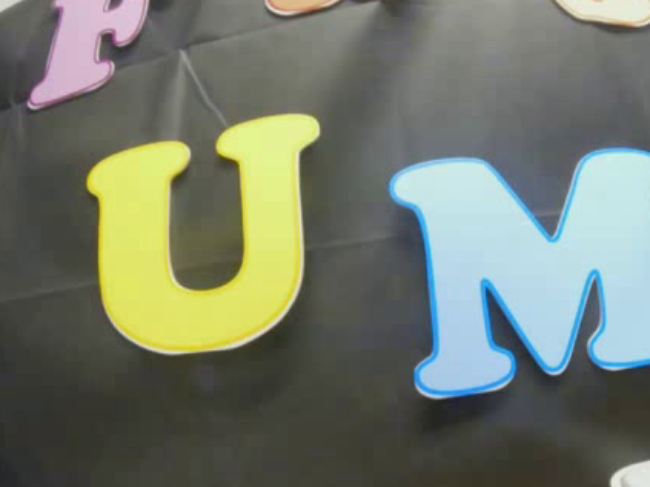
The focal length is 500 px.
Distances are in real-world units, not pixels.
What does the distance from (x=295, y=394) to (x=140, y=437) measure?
0.241 meters

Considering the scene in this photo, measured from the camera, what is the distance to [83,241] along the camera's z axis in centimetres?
64.7

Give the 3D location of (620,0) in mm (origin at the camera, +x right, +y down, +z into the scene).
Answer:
(382, -427, 536)

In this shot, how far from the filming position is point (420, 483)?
1.713 feet

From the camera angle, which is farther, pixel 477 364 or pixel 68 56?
pixel 68 56

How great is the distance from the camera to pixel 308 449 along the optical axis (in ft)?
1.816

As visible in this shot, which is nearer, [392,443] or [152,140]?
[392,443]

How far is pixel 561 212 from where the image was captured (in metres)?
0.532

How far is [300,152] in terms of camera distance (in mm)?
612

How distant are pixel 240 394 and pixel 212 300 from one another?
0.135 metres

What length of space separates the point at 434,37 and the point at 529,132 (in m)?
0.194

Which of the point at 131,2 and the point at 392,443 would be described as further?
the point at 131,2

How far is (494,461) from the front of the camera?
1.662 ft

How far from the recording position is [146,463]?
23.12 inches

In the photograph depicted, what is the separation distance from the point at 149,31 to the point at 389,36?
0.377 meters

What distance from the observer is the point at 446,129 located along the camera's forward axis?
0.581m

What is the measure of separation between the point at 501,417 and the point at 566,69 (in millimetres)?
512

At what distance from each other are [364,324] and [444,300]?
9.9 cm

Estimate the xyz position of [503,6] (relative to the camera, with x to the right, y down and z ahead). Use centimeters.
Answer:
(21.8, -38.6, 58.1)

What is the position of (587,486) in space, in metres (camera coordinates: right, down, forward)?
(0.307, 0.326, 0.456)

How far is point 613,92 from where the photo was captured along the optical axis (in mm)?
531
